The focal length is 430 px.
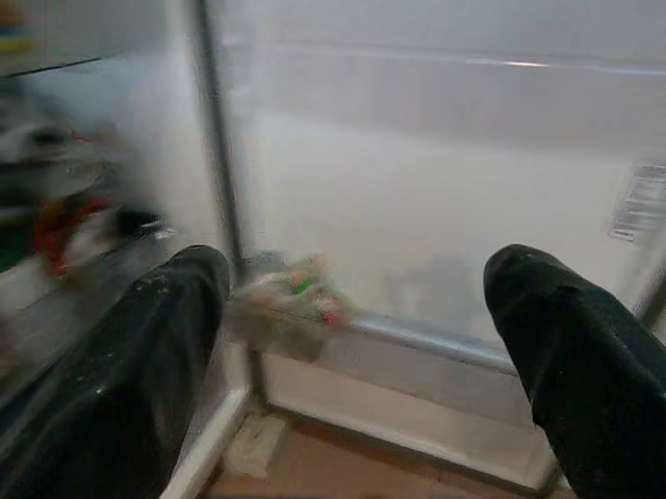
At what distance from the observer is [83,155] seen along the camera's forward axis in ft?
2.008

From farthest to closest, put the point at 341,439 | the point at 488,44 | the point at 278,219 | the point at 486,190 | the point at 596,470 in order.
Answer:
the point at 341,439
the point at 278,219
the point at 486,190
the point at 488,44
the point at 596,470

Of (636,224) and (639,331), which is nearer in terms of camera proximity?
(639,331)

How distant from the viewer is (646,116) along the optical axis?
39.1 centimetres

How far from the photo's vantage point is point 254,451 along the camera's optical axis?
901 mm

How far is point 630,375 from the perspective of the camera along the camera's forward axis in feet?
0.194

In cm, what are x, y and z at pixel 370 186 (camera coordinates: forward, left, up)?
(55.1, -4.6, 7.8)

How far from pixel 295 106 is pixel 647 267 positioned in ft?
1.447

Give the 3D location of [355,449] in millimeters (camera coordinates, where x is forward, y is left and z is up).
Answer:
(897, -42, -429)

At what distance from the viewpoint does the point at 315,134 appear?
1.771 ft

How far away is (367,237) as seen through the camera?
597 millimetres

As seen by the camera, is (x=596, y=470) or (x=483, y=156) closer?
(x=596, y=470)

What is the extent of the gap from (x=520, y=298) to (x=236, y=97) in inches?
20.76

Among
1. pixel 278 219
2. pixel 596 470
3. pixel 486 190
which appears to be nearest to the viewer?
pixel 596 470

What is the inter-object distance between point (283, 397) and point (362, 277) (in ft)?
1.498

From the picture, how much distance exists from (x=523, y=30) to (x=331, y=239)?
34.8cm

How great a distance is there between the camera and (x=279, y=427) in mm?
901

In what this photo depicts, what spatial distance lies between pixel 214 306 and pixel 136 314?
0.87 inches

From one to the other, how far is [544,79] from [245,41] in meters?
0.333

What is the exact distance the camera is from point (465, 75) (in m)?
0.433

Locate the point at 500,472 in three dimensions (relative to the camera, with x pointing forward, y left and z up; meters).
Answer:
(0.855, -0.333, -0.457)

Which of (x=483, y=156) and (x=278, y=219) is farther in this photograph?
(x=278, y=219)

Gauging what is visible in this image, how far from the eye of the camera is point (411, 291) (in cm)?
62.0
